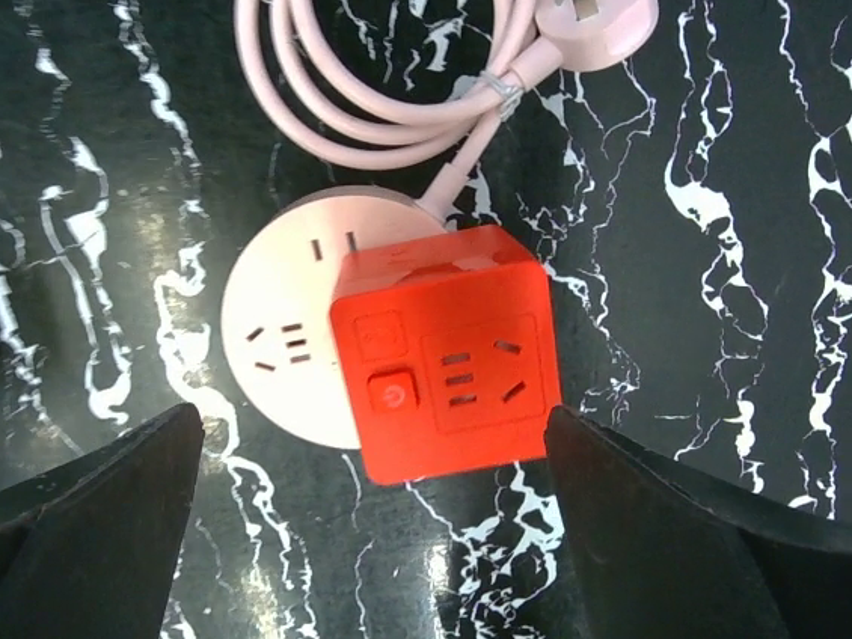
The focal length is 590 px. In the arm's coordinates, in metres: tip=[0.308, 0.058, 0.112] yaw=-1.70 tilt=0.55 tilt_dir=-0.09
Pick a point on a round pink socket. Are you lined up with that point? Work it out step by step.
Round pink socket: pixel (287, 336)
Going straight down, the gripper lands at: (374, 394)
Error right in the picture ≈ -0.035 m
Error up in the picture ≈ -0.003 m
Picture right, in the arm's axes = (cos(yaw), sin(yaw)) = (cos(-1.70), sin(-1.70)) = (-0.129, -0.992)
Picture up, in the arm's axes = (-sin(yaw), cos(yaw)) = (0.992, -0.129)
Move = error right × picture right + error up × picture up = -0.035 × (-0.129, -0.992) + (-0.003) × (0.992, -0.129) = (0.002, 0.035) m
Goal = tip + move = (0.308, 0.058) + (0.002, 0.035) = (0.310, 0.093) m
Length of the move = √(0.002² + 0.035²) = 0.035 m
Lined up (within 0.02 m)? 0.035 ≥ 0.02, so no
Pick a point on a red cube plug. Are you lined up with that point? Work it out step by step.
Red cube plug: pixel (442, 351)
Going straight down, the gripper lands at: (374, 394)
Error right in the picture ≈ 0.018 m
Error up in the picture ≈ 0.011 m
Picture right, in the arm's axes = (cos(yaw), sin(yaw)) = (cos(-1.70), sin(-1.70)) = (-0.129, -0.992)
Picture up, in the arm's axes = (-sin(yaw), cos(yaw)) = (0.992, -0.129)
Move = error right × picture right + error up × picture up = 0.018 × (-0.129, -0.992) + 0.011 × (0.992, -0.129) = (0.009, -0.019) m
Goal = tip + move = (0.308, 0.058) + (0.009, -0.019) = (0.317, 0.039) m
Length of the move = √(0.009² + (-0.019)²) = 0.021 m
Lined up (within 0.02 m)? 0.021 ≥ 0.02, so no
